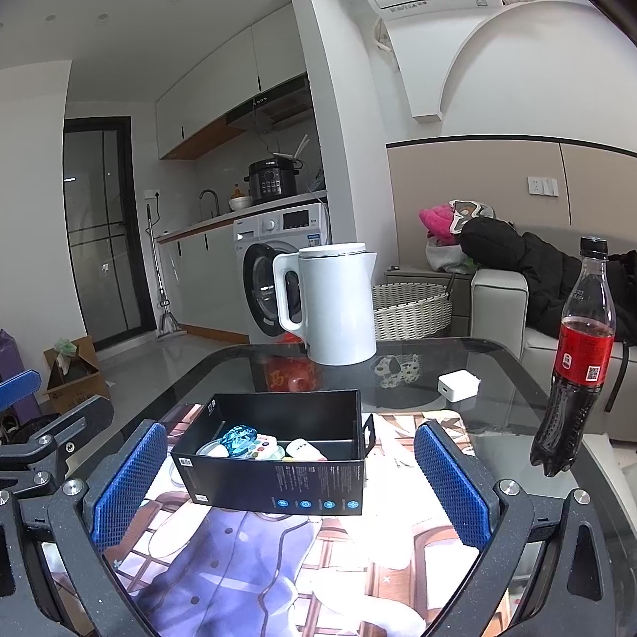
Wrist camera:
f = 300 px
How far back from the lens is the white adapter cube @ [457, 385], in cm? The camera is 39 cm from the white adapter cube @ [457, 385].
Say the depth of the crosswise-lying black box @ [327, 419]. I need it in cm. Somewhere near 34 cm.
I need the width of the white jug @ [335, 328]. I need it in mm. 196 mm
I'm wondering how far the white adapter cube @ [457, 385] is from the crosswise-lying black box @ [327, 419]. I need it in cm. Straight line: 21 cm.
